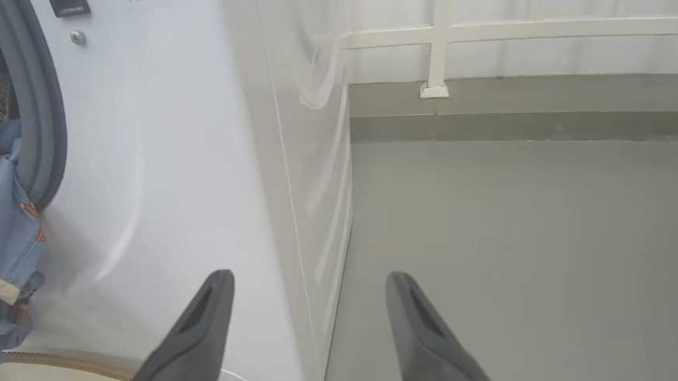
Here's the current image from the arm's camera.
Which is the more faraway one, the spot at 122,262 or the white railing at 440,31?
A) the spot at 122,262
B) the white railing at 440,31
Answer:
B)
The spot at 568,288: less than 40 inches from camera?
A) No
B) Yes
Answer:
B)
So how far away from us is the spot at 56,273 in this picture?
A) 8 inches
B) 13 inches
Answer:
B)
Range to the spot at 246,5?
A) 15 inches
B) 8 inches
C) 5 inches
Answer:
B)
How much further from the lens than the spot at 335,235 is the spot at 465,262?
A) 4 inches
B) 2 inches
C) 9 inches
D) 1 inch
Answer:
A)
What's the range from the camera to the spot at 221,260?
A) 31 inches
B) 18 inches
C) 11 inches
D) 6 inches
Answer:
C)
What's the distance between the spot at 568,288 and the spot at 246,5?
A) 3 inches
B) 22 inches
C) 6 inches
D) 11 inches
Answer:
B)
